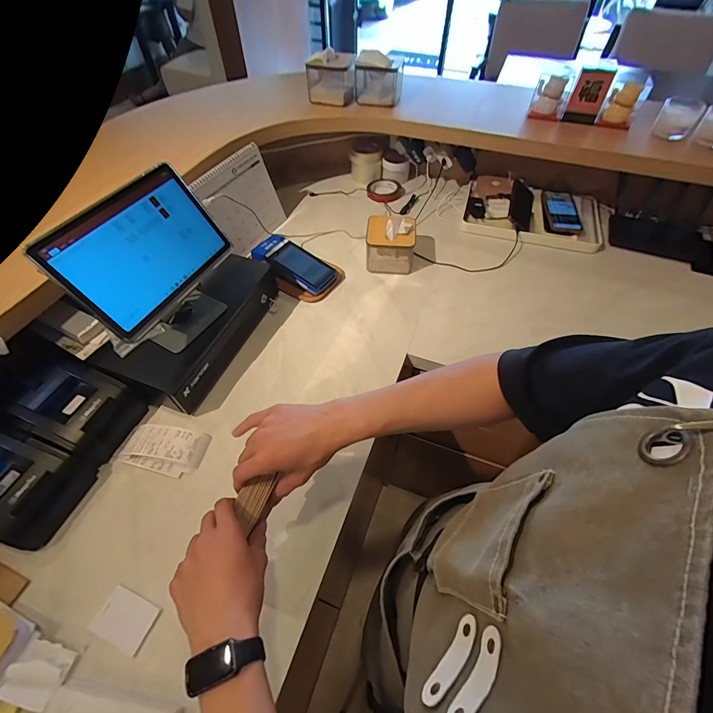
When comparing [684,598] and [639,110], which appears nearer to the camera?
[684,598]

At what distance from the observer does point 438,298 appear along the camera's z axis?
2.705 ft

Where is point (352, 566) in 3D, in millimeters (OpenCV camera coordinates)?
(-15, 749, 1284)

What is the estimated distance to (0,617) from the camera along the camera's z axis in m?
0.458

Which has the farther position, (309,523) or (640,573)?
(309,523)

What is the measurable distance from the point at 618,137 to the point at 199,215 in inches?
39.49

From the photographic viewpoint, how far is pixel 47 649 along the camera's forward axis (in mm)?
445

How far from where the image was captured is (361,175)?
110.7 cm

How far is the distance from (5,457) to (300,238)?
2.349 ft

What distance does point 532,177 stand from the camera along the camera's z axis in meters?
0.958

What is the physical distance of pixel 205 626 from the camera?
315 millimetres

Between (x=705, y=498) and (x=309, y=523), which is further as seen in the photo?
(x=309, y=523)

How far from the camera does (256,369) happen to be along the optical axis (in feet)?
2.359

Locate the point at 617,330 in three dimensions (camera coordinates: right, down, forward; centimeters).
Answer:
(57.8, -5.9, 79.7)

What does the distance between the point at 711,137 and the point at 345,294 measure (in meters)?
0.875

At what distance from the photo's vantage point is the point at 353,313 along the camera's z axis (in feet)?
2.636

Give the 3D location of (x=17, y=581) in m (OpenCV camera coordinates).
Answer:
(-0.472, 0.313, 0.501)

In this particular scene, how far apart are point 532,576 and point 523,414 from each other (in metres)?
0.205

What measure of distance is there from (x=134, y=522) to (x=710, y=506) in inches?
25.82

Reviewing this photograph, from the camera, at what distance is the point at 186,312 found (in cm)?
67.2

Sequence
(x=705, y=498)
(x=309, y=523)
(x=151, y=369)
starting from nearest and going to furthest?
(x=705, y=498), (x=309, y=523), (x=151, y=369)

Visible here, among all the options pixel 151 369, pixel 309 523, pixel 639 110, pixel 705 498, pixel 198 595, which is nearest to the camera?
pixel 705 498

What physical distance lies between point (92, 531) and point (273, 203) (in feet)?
2.633
